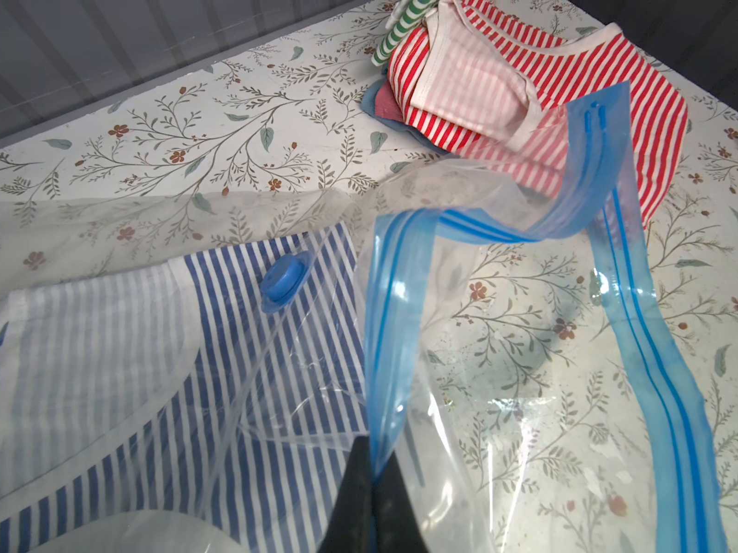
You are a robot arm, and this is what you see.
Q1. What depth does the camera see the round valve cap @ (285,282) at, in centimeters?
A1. 24.9 centimeters

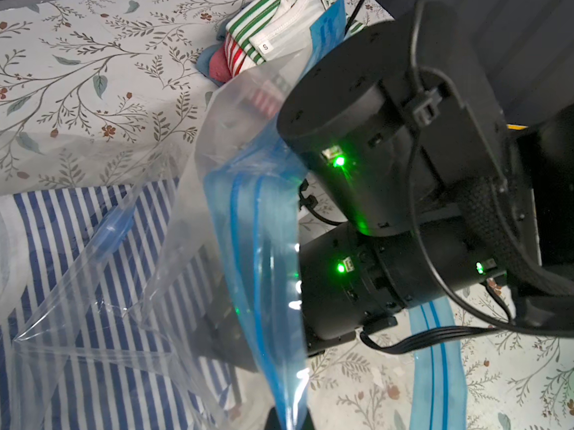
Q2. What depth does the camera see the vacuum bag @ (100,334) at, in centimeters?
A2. 25.4 centimeters

